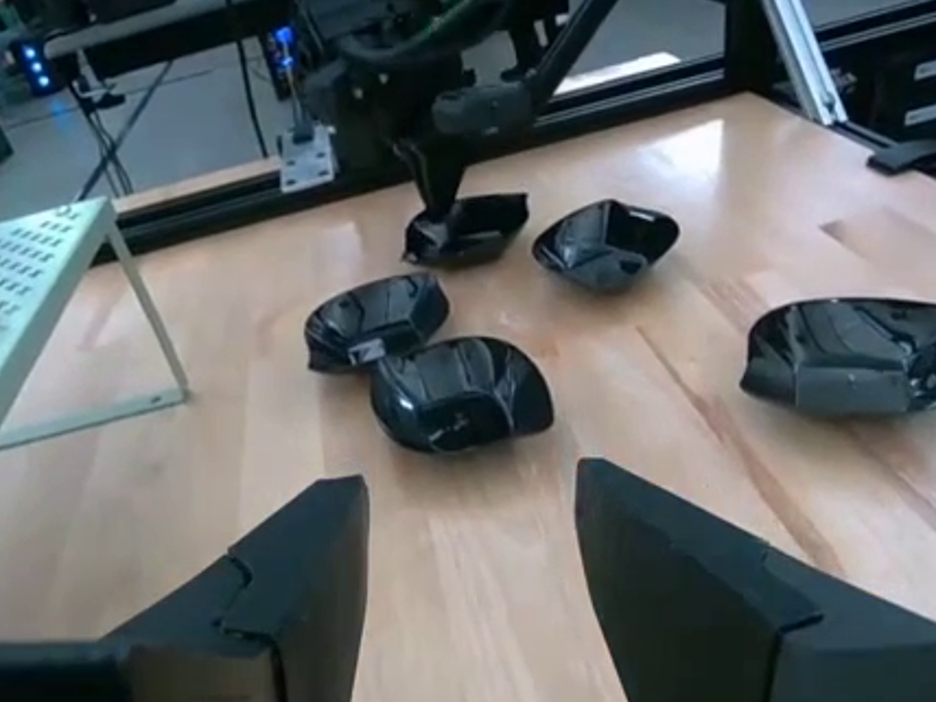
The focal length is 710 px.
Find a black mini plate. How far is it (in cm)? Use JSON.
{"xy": [464, 241], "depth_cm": 50.1}
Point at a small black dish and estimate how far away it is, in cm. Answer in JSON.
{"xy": [867, 357], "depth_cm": 30.9}
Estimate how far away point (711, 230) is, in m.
0.470
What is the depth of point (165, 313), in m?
0.548
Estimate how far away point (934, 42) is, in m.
0.633
